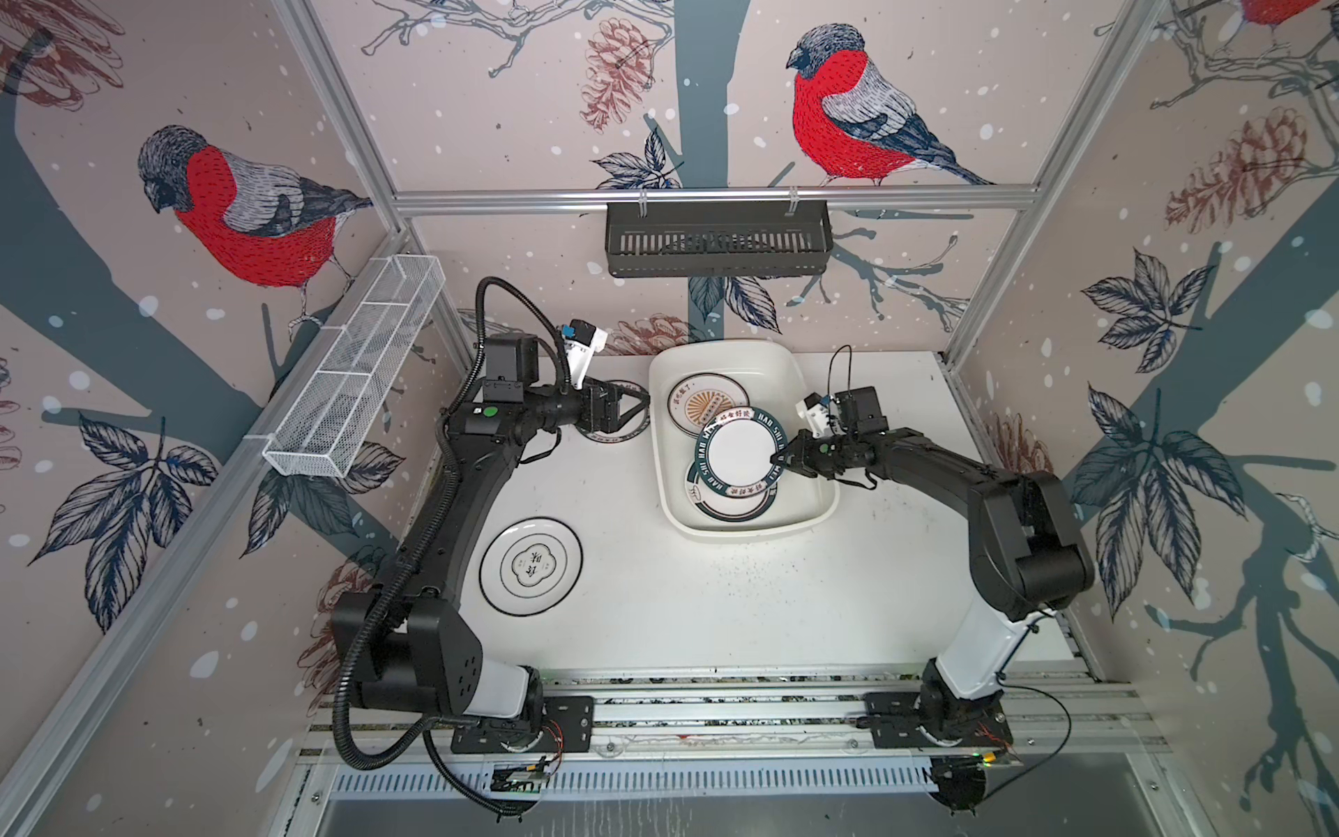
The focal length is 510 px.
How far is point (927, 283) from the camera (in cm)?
111.4
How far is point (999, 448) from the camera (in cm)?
110.6
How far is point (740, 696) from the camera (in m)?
0.783
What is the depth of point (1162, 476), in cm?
70.4
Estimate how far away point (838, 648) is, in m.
0.819
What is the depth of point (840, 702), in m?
0.778
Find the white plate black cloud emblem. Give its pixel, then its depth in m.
(531, 566), 0.903 m
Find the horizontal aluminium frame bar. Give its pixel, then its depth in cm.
(1029, 204), 93.9 cm
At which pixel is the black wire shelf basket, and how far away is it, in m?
(643, 239), 0.955 m
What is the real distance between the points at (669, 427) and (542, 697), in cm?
55.5
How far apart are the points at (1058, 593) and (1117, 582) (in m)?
0.437
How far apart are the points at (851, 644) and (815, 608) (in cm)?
7.5
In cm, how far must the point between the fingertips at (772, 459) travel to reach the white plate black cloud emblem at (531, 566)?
47.6
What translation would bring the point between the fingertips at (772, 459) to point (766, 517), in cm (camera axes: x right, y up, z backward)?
-0.9, -10.9, -0.7
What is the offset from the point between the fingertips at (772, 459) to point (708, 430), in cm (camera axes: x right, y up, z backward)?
-11.7, 5.2, -5.4
